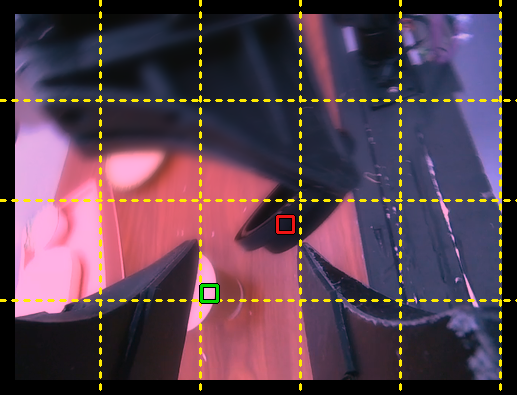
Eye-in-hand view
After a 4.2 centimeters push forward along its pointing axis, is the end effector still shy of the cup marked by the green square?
yep
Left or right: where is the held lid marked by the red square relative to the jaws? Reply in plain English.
Hmm, right.
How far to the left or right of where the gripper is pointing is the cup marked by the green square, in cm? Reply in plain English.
That's 5.1 centimeters left.
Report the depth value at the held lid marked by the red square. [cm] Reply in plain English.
Around 13.7 centimeters.
